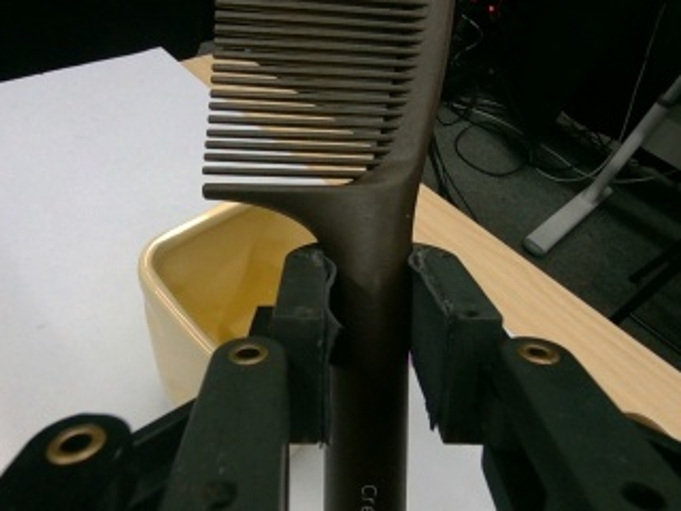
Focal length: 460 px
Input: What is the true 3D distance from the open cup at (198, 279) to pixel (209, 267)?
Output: roughly 0.8 centimetres
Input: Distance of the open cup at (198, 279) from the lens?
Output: roughly 21.3 centimetres
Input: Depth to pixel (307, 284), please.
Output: roughly 8.4 centimetres
